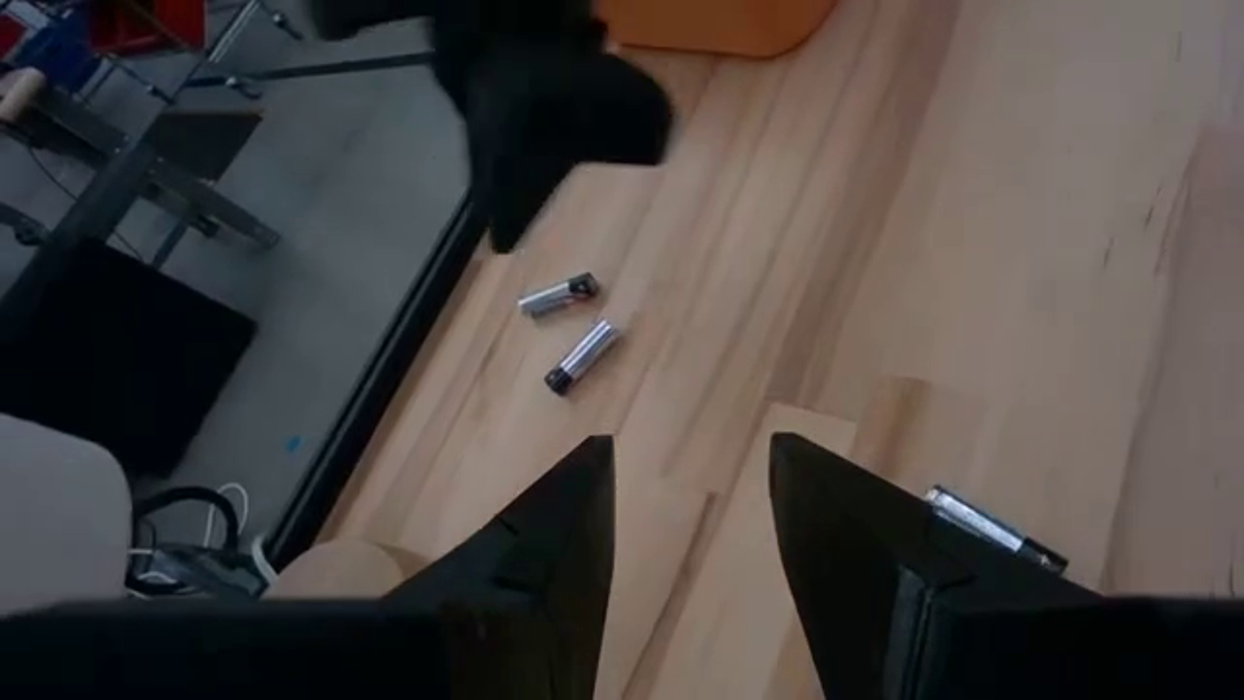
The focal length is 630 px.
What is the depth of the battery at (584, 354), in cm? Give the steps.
Physical span ~ 4.7 cm
Edge pixels: (551, 388), (612, 327)
Span in the image = sqrt((612 - 551)**2 + (388 - 327)**2) = 86 px
Distance = focal length * physical span / span in the image = 630 * 4.7 / 86 = 34.4 cm
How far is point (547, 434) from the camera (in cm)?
35.1
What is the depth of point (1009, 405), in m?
0.249
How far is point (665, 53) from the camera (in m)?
0.452
